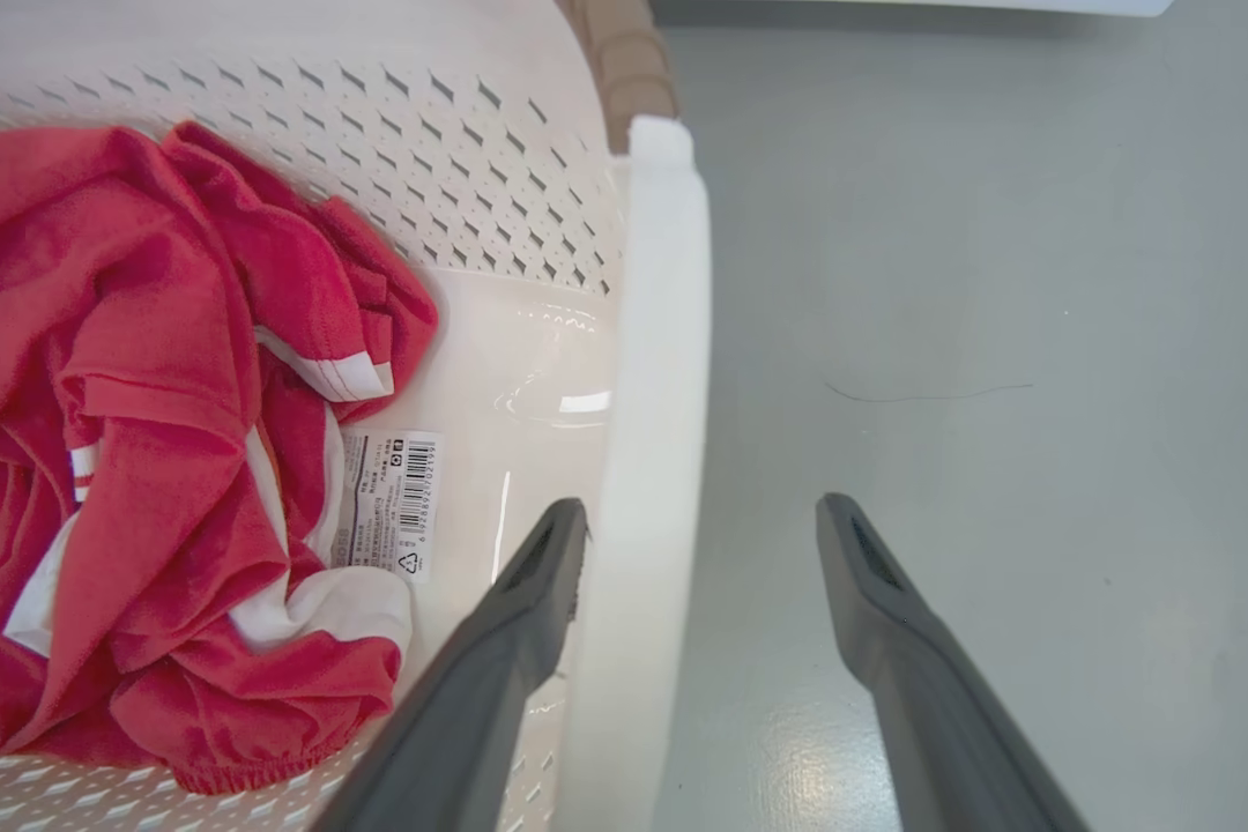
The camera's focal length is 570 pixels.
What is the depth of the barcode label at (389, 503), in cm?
21.1
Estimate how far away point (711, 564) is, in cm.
21.5
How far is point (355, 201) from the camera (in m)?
0.184
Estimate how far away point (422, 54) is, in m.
0.128
